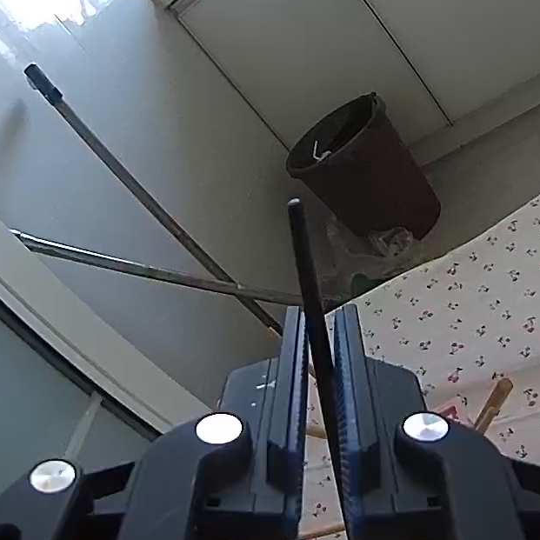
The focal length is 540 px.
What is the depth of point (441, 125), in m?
1.327
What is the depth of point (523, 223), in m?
0.599
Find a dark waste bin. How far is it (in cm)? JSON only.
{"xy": [356, 161], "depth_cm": 108.5}
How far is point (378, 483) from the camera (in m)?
0.067
